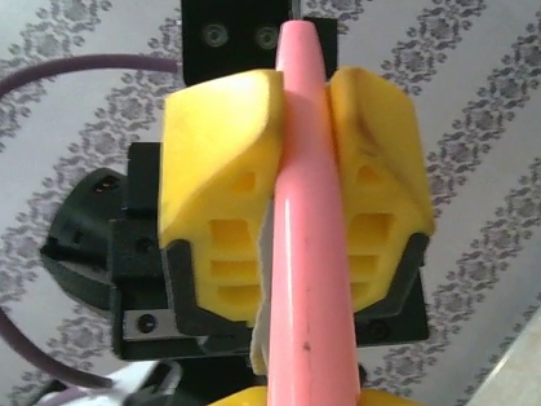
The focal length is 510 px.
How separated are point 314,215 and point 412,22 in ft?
2.344

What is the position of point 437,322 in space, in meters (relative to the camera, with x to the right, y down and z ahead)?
(0.250, 0.179, 0.738)

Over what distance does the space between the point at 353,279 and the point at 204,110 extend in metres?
0.053

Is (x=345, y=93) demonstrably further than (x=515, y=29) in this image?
No

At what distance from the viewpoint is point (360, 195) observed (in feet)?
0.330

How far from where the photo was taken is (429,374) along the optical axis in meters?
0.739

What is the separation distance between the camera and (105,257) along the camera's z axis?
0.763 feet

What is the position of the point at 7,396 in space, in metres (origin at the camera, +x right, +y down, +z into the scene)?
(-0.371, 0.273, 0.735)

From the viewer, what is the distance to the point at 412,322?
0.512 ft

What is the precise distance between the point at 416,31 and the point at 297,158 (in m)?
0.703

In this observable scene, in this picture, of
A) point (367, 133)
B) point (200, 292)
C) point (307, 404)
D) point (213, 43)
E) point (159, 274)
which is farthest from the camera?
point (213, 43)

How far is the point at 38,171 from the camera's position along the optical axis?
72.2 cm

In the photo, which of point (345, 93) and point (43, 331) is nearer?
point (345, 93)

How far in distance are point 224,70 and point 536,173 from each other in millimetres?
690

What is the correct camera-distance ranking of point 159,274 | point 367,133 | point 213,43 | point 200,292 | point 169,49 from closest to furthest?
point 367,133, point 200,292, point 159,274, point 213,43, point 169,49

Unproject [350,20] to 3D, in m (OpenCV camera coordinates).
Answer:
(0.114, -0.258, 0.721)

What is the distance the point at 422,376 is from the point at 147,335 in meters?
0.677

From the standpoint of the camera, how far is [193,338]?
0.161 metres

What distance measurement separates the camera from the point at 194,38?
181mm

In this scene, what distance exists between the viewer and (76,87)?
2.356 feet

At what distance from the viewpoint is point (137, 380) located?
0.306 metres

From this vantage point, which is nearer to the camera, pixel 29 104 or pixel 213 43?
pixel 213 43

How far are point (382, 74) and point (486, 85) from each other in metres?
0.156
